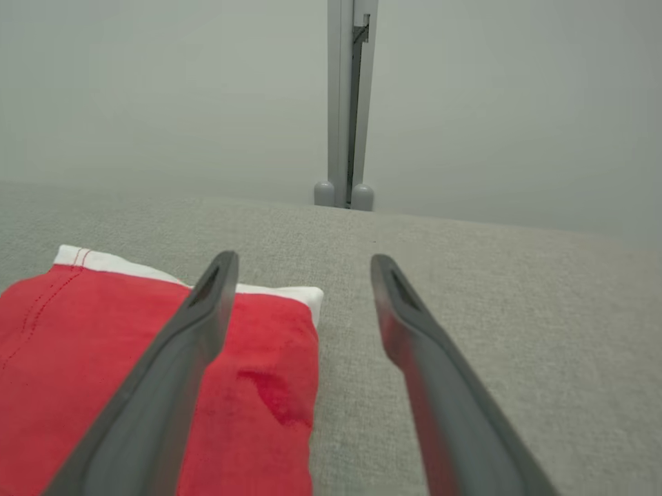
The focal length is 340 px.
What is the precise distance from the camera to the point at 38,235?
0.283 metres

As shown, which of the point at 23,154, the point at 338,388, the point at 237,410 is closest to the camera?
the point at 237,410

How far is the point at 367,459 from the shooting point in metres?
0.153

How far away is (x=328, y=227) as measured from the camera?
1.001ft

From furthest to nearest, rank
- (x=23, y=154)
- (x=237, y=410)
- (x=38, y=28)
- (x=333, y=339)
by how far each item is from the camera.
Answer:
(x=23, y=154)
(x=38, y=28)
(x=333, y=339)
(x=237, y=410)

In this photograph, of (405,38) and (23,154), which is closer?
(405,38)

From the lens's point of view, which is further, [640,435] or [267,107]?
[267,107]

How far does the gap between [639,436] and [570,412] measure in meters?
0.031

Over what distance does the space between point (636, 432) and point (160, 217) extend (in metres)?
0.367

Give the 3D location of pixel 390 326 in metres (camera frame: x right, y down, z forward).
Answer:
(0.015, 0.020, 0.088)

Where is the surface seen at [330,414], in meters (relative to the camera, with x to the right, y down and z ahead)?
(0.000, 0.082, 0.167)

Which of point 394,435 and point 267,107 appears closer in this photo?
point 394,435

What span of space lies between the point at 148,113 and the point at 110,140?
0.122 metres

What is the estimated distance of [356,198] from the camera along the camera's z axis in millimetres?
618

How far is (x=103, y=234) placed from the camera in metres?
0.286

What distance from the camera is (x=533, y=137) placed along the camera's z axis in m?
0.503

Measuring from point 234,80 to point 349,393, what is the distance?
20.62 inches

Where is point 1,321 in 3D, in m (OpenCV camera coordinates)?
(-0.153, 0.034, 0.142)

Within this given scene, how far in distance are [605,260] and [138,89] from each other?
2.271ft

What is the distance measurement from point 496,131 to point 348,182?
0.805ft

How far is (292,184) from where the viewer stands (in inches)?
24.82

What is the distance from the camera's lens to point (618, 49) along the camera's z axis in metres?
0.419

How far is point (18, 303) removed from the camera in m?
0.147
